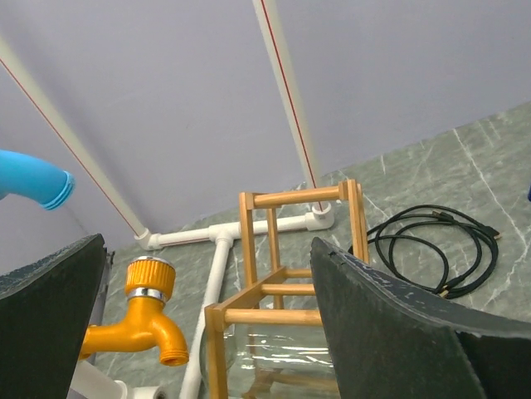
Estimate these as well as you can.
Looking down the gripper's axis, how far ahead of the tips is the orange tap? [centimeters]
The orange tap is 0.8 centimetres ahead.
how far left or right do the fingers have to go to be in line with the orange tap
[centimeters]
Close to 4.8 centimetres left.
